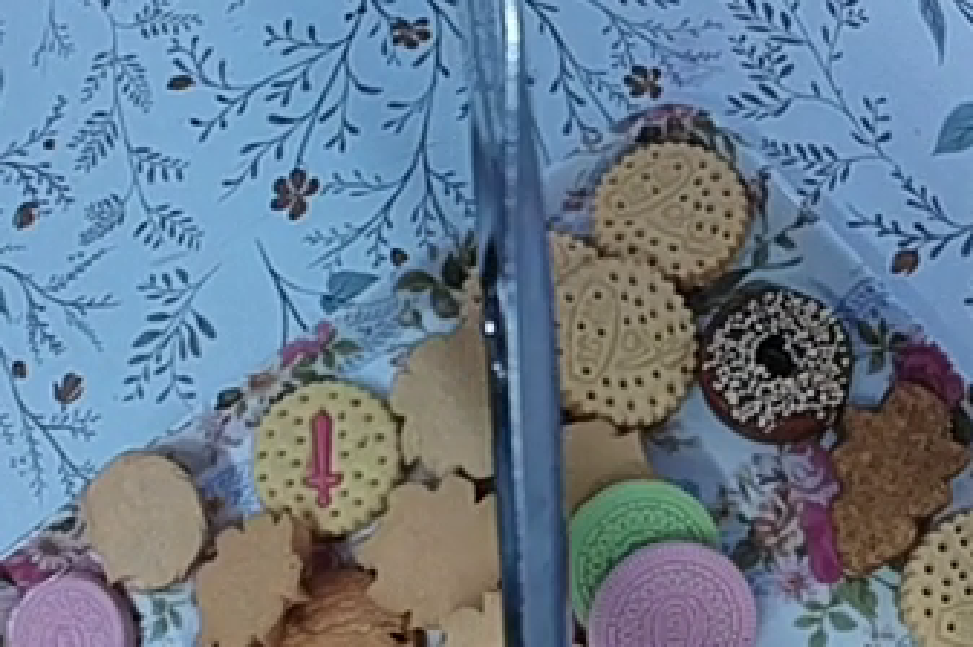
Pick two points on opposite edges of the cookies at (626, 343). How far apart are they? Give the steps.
Physical size ≈ 4.6 cm
Edges: (626, 261), (626, 428)
Apparent size = 428 - 261 = 167 px
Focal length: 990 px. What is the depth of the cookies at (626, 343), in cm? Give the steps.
Depth = focal length * physical size / apparent size = 990 * 4.6 / 167 = 27.3 cm
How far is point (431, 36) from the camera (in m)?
0.350
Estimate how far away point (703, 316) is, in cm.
28.8
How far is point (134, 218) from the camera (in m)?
0.335
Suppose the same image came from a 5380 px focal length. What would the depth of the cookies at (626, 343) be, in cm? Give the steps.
Depth = focal length * physical size / apparent size = 5380 * 4.6 / 167 = 148.2 cm
